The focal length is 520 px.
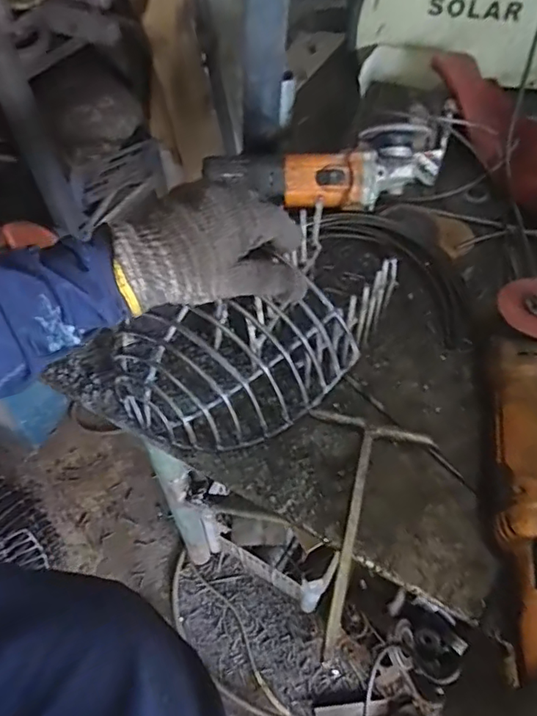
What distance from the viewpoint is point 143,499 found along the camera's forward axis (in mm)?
1374

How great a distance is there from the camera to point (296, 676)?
1.15 metres

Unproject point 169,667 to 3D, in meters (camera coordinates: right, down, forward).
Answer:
(-0.061, 0.193, 0.325)

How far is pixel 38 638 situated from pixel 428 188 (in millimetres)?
659

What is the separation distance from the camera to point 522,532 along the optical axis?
403 millimetres

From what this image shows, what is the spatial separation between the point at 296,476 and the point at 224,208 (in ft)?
0.81

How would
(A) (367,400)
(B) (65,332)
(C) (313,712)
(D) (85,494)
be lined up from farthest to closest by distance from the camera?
(D) (85,494)
(C) (313,712)
(A) (367,400)
(B) (65,332)

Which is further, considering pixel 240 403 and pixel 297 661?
pixel 297 661

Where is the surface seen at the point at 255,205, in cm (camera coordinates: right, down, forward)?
(-1.0, -12.4, 42.2)

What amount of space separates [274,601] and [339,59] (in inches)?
44.56

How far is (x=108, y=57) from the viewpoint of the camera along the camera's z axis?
1.19 metres

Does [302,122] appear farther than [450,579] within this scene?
Yes

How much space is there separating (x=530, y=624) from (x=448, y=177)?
53.7cm

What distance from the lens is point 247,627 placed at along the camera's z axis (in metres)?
1.21

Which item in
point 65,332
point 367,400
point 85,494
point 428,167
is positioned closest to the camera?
point 65,332

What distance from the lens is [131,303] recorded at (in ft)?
1.31

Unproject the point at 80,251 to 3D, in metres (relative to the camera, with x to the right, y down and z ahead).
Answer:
(-0.136, -0.077, 0.378)

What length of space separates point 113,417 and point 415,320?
0.34m

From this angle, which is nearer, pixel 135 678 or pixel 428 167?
pixel 135 678

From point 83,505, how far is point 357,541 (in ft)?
3.61

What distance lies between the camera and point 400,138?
635mm

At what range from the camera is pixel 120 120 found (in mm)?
1372

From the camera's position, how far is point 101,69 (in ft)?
4.06
